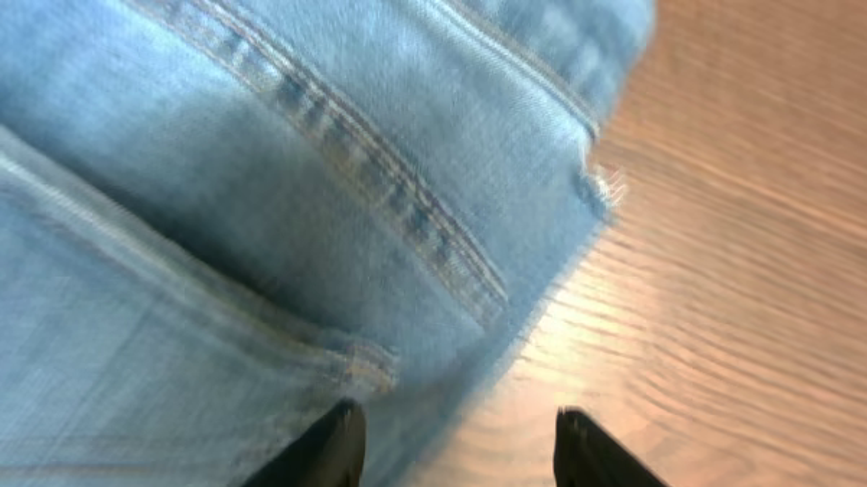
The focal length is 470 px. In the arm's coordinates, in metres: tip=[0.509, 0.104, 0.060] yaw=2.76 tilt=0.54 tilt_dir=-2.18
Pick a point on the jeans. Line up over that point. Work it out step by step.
Jeans: pixel (217, 173)
Where the gripper would land: (434, 371)
Error right in the image ~ -0.051 m
Error up in the image ~ 0.051 m
Image right, in the arm's axes = (cos(yaw), sin(yaw)) = (cos(2.76), sin(2.76)) = (-0.928, 0.372)
Image up, in the arm's axes = (-sin(yaw), cos(yaw)) = (-0.372, -0.928)
Move = error right * image right + error up * image up = -0.051 * (-0.928, 0.372) + 0.051 * (-0.372, -0.928) = (0.028, -0.066) m
Target = tip + move = (0.509, 0.104) + (0.028, -0.066) = (0.537, 0.038) m
Length of the move = sqrt(0.028**2 + (-0.066)**2) = 0.072 m
Already lined up (within 0.02 m)? 0.072 >= 0.02, so no
